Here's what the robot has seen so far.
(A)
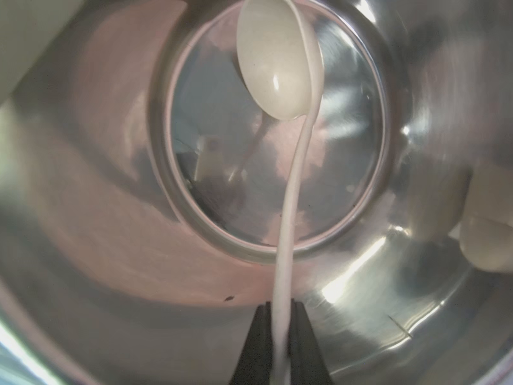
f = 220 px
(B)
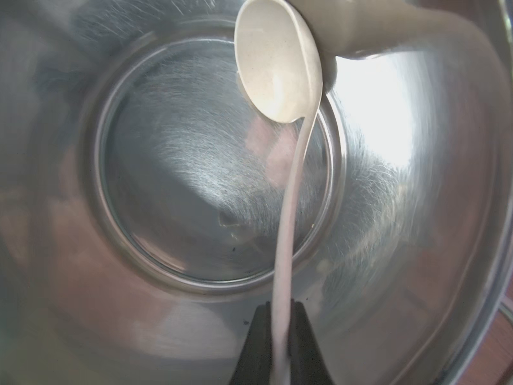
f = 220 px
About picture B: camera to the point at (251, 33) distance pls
0.126 m
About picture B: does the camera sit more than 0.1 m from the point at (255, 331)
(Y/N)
N
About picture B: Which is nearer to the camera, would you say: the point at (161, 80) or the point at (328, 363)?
The point at (328, 363)
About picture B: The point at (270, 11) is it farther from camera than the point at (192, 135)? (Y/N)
N
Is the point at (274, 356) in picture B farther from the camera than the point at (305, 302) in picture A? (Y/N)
N
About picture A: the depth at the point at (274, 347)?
0.073 m
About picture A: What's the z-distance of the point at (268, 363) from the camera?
0.065 m
